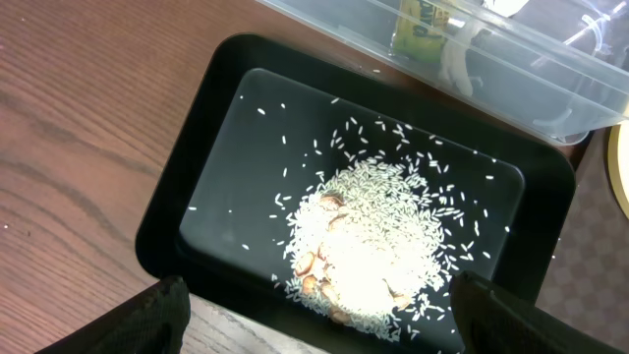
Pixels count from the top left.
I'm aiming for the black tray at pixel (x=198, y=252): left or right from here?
Left.

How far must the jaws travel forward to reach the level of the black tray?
13.6 centimetres.

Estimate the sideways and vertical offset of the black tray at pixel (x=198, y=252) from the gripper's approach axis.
Left by 9.7 centimetres / down by 9.7 centimetres.

